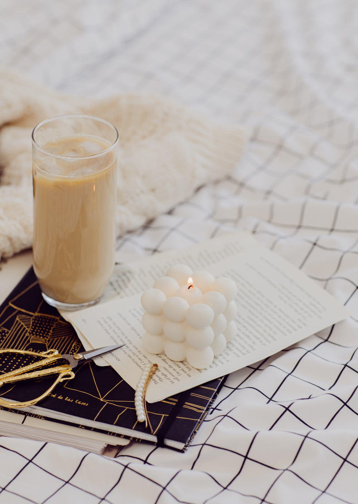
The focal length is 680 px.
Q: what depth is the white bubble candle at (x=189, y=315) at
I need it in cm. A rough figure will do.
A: 48
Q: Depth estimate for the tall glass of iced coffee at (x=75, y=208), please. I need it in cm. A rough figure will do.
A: 50
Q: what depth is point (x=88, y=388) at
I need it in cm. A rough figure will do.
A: 49
